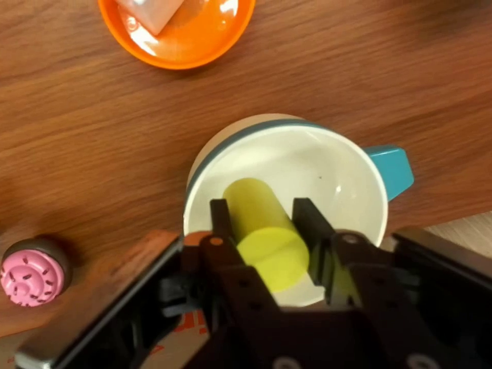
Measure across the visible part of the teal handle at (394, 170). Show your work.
Real size ≈ 3.2 cm
Edge pixels: (382, 145), (404, 191)
Size in pixels = sqrt((404 - 382)^2 + (191 - 145)^2) = 51 px
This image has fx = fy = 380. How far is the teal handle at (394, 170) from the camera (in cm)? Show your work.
Distance = focal length * real size / size in pixels = 380 * 3.2 / 51 = 23.8 cm
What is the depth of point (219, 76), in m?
0.259
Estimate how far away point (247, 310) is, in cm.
8.8
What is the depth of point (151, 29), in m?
0.227
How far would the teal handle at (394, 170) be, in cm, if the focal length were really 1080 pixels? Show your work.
Distance = focal length * real size / size in pixels = 1080 * 3.2 / 51 = 67.8 cm
